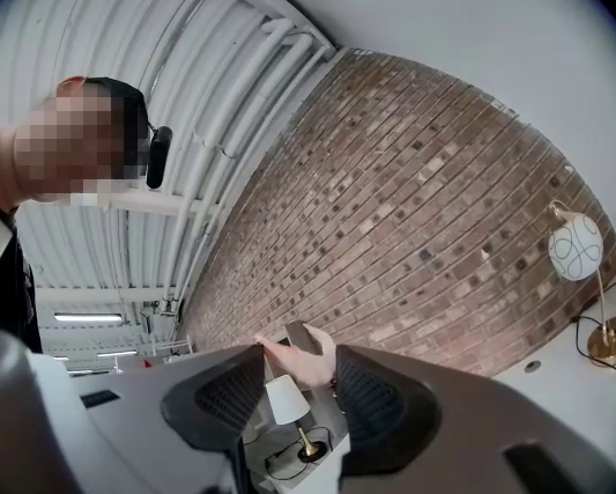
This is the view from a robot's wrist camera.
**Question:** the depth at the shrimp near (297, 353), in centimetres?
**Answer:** Close to 11.0 centimetres.

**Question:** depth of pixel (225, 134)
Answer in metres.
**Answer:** About 1.223 metres.

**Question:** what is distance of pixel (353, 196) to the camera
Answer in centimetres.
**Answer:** The camera is 79.7 centimetres from pixel (353, 196).

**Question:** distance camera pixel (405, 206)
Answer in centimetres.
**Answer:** Its depth is about 64.5 centimetres.

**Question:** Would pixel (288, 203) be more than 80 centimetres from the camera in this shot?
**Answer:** yes

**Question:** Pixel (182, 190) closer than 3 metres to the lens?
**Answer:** yes

